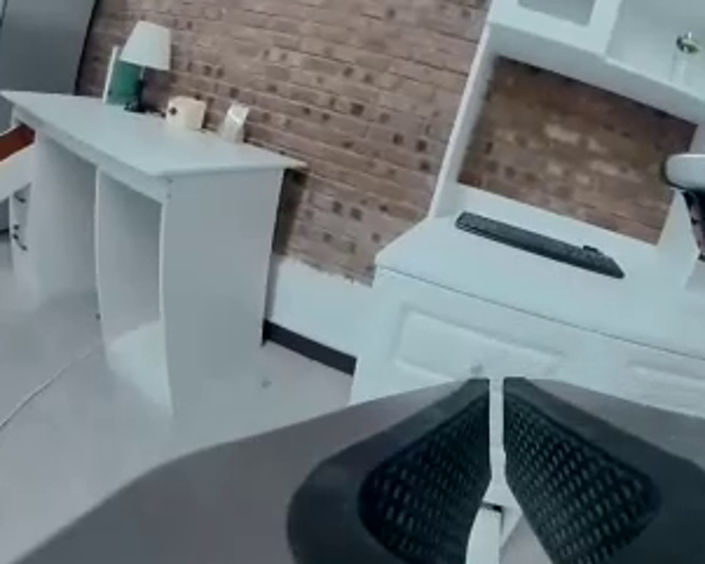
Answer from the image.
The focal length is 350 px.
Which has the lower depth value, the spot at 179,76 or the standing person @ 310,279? I'd need a view that shows the standing person, and this one doesn't.
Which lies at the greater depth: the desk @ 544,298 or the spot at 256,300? The spot at 256,300
